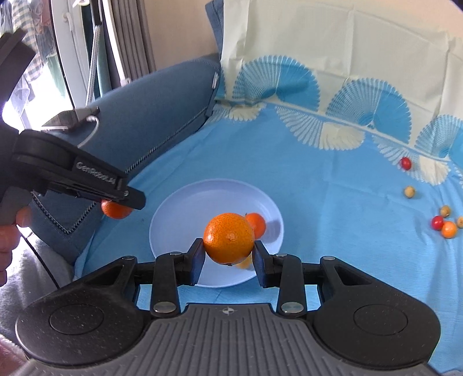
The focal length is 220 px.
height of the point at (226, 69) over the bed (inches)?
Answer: 4.8 inches
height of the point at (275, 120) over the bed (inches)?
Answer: 0.6 inches
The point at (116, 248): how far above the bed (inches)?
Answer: 0.0 inches
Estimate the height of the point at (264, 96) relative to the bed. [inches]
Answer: 1.9 inches
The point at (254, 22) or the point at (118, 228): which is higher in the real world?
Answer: the point at (254, 22)
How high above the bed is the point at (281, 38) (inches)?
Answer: 8.7 inches
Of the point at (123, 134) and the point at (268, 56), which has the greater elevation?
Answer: the point at (268, 56)
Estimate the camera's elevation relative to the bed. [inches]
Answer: 10.8 inches
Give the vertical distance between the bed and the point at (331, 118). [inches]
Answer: 0.8 inches
